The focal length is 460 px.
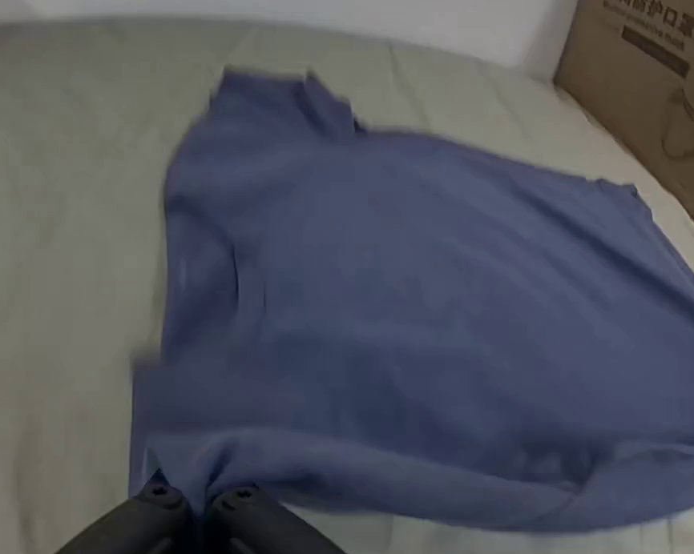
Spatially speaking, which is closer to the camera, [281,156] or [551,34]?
[281,156]

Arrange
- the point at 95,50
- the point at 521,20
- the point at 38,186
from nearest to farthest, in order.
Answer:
the point at 38,186 < the point at 95,50 < the point at 521,20

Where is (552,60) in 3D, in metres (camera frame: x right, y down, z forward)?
(0.563, -0.531, 1.045)

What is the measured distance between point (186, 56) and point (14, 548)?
0.66 m

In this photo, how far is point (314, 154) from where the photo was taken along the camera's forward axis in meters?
0.40

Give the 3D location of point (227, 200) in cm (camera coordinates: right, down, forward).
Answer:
(-9.1, -6.0, 34.1)

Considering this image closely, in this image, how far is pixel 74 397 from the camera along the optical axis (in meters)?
0.20

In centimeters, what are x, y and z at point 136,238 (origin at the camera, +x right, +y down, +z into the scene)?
(-14.8, -2.8, 29.9)

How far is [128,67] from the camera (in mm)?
537

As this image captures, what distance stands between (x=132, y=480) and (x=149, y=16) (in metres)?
0.93

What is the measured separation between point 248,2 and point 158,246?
77.0cm

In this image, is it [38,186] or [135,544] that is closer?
[135,544]

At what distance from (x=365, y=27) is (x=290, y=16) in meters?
0.17

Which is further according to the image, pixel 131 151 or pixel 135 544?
pixel 131 151

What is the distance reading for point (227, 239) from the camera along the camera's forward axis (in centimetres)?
31.1

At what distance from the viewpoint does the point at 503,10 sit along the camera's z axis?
0.94m

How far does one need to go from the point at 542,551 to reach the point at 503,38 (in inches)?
42.57

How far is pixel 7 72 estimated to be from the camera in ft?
1.57

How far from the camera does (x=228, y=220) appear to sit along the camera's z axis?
1.065 feet

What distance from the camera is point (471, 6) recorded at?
921 millimetres

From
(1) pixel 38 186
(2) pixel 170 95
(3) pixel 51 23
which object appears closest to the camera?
(1) pixel 38 186

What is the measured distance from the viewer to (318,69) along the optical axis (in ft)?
2.15

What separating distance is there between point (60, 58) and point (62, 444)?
62.1 centimetres
